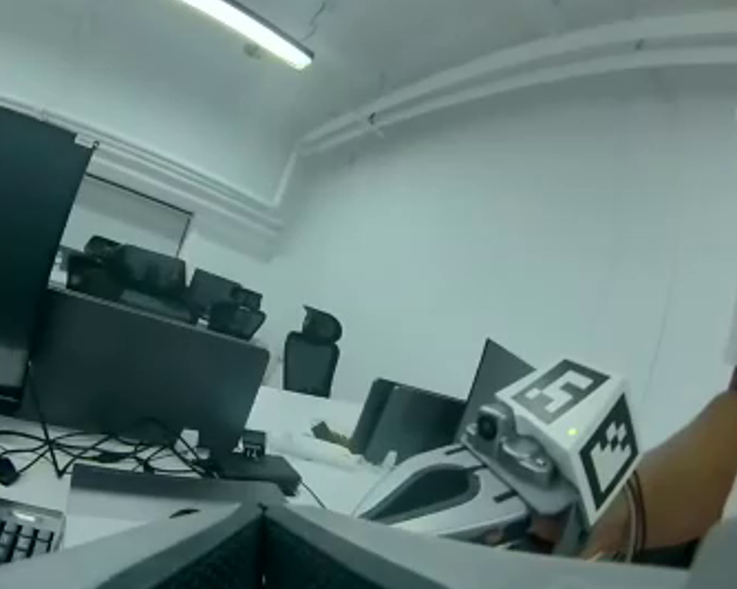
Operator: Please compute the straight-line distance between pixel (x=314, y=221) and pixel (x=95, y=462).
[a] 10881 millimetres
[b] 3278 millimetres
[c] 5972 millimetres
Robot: b
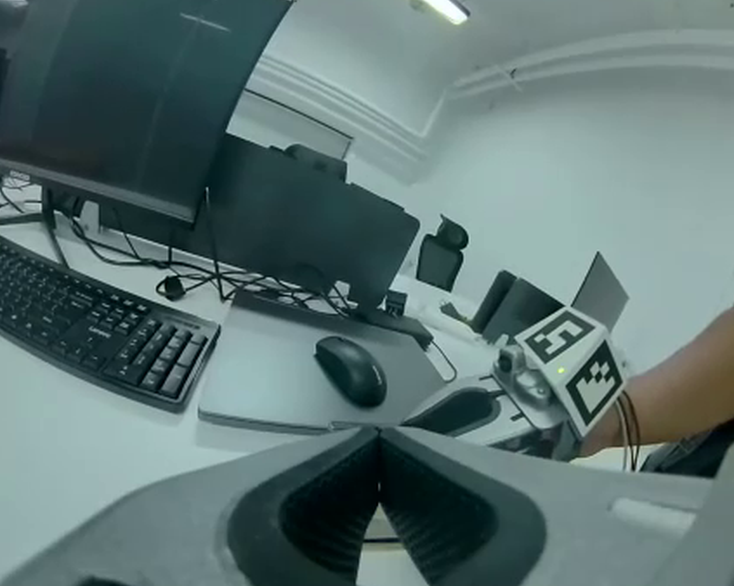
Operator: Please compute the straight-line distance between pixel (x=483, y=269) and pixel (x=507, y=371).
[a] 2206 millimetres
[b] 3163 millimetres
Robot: a
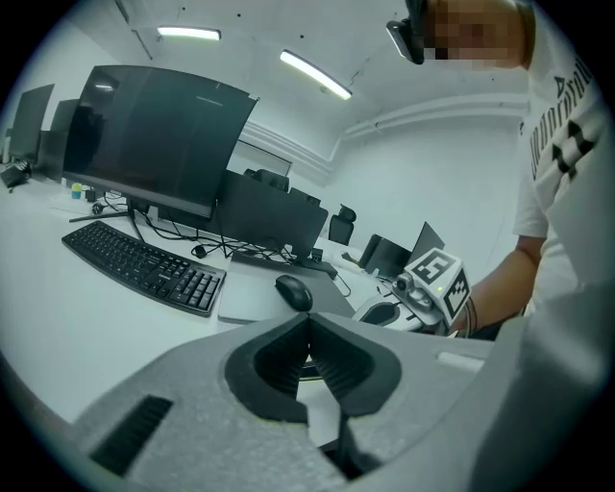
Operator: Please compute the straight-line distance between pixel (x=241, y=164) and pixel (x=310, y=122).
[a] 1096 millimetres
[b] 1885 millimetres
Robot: b
